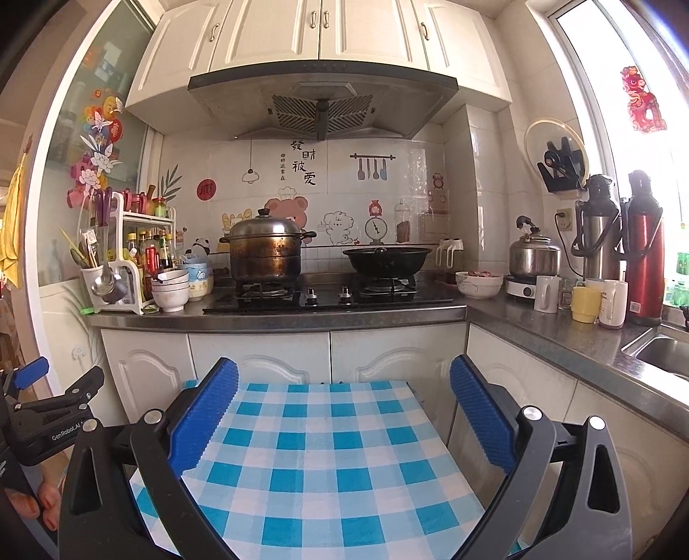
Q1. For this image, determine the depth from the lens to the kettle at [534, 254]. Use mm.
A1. 681 mm.

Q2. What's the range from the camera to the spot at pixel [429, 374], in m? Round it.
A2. 0.74 m.

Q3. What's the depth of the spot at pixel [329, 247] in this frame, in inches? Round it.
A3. 46 in.

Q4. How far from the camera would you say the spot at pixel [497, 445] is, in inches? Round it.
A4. 3 in.

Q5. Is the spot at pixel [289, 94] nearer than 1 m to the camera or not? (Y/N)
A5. Y.

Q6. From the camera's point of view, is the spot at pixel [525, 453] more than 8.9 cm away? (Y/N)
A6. N.

